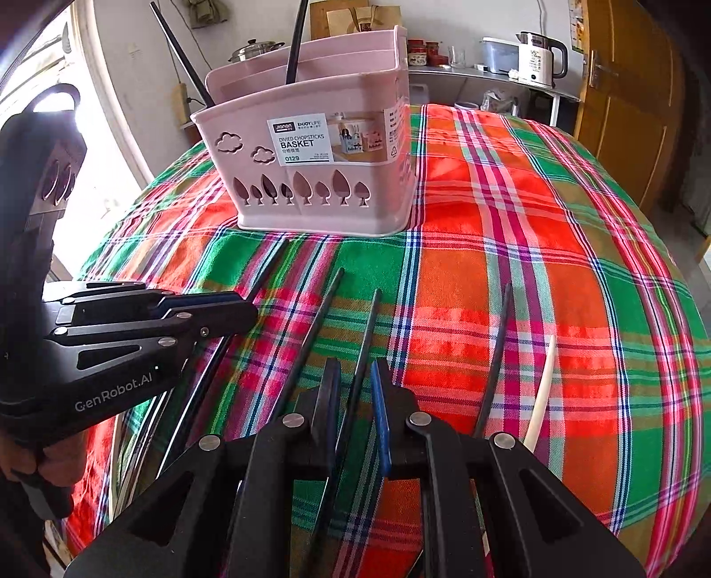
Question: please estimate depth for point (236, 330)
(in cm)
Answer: 14 cm

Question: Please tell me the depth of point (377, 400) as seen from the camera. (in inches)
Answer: 4 in

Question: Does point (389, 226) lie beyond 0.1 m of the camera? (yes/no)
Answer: Yes

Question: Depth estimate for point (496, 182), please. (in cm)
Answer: 21 cm

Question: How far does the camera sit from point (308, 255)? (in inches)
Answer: 7 in

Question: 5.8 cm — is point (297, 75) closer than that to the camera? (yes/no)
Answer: No

